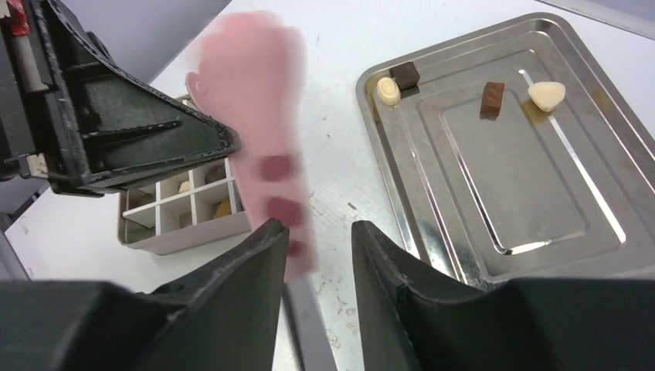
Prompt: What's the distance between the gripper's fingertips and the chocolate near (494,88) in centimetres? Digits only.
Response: 32.2

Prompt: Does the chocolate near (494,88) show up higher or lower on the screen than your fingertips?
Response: higher

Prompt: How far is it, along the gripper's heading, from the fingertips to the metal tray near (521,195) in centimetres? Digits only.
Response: 12.9

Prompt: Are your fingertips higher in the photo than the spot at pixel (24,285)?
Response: yes

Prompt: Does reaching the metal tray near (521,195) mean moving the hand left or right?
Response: right

